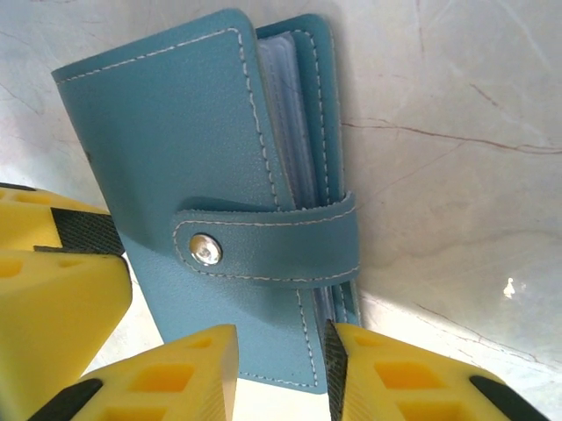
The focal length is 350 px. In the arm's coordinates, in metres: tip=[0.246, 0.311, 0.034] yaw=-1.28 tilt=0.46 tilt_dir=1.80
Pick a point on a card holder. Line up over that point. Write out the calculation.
Card holder: pixel (198, 158)
Spot straight below the gripper: (290, 328)
Gap right in the image ≈ -0.022 m
Gap up in the image ≈ 0.048 m
Image right, in the arm's axes = (cos(yaw), sin(yaw)) = (cos(-1.28), sin(-1.28)) = (0.287, -0.958)
Image up, in the arm's axes = (-sin(yaw), cos(yaw)) = (0.958, 0.287)
Move = gap right × image right + gap up × image up = -0.022 × (0.287, -0.958) + 0.048 × (0.958, 0.287) = (0.040, 0.035) m
New position = tip + move = (0.246, 0.311) + (0.040, 0.035) = (0.286, 0.346) m
Distance to move = √(0.040² + 0.035²) = 0.053 m
Lined up already (within 0.02 m)? 0.053 ≥ 0.02, so no
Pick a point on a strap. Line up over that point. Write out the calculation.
Strap: pixel (297, 249)
Spot straight below the gripper: (290, 328)
Gap right in the image ≈ 0.003 m
Gap up in the image ≈ 0.027 m
Image right, in the arm's axes = (cos(yaw), sin(yaw)) = (cos(-1.28), sin(-1.28)) = (0.287, -0.958)
Image up, in the arm's axes = (-sin(yaw), cos(yaw)) = (0.958, 0.287)
Move = gap right × image right + gap up × image up = 0.003 × (0.287, -0.958) + 0.027 × (0.958, 0.287) = (0.027, 0.005) m
New position = tip + move = (0.246, 0.311) + (0.027, 0.005) = (0.273, 0.316) m
Distance to move = √(0.027² + 0.005²) = 0.027 m
Lined up already (within 0.02 m)? 0.027 ≥ 0.02, so no
